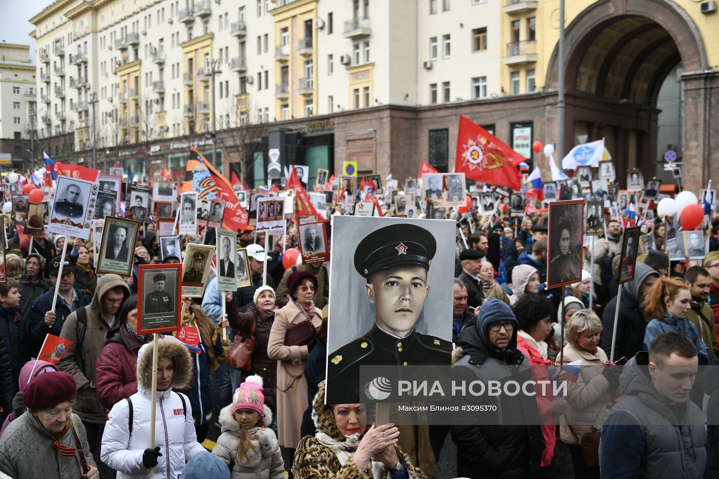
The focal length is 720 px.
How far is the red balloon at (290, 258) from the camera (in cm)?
1007.8
